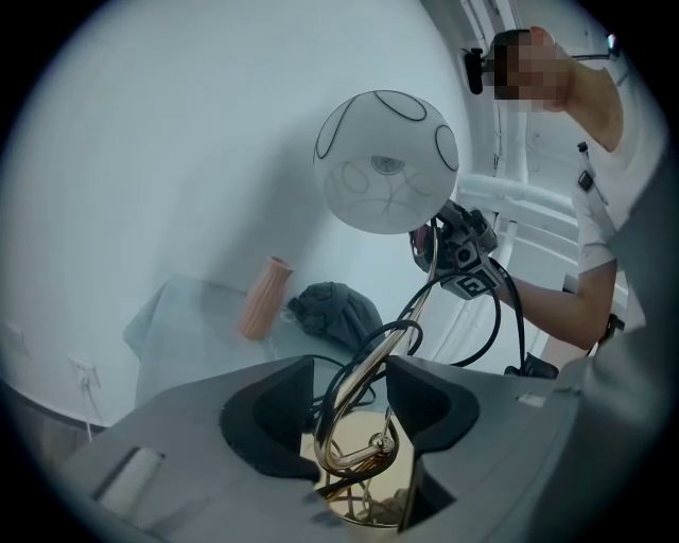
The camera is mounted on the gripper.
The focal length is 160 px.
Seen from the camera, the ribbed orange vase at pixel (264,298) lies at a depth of 20.6 cm.
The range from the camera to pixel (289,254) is 37.5 cm.
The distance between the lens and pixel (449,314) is 102.0 cm.
